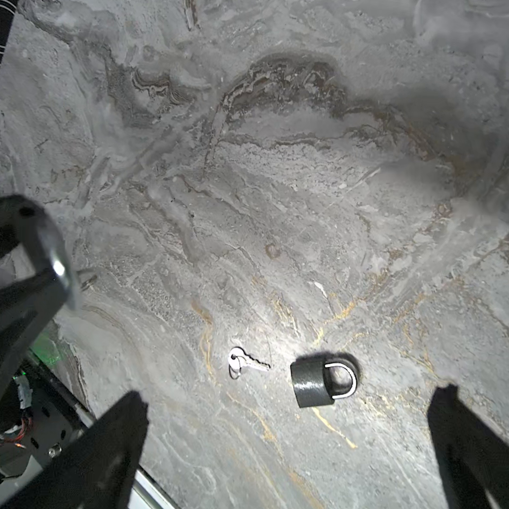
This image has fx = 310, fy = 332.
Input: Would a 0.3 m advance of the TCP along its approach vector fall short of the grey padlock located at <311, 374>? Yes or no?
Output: no
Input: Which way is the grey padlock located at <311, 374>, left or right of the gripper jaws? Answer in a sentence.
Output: To center on the grey padlock located at <311, 374>, the arm must translate right.
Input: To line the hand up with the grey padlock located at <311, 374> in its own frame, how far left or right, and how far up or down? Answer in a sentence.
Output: The sideways and vertical offset from the gripper's axis to the grey padlock located at <311, 374> is 0.020 m right and 0.115 m down.
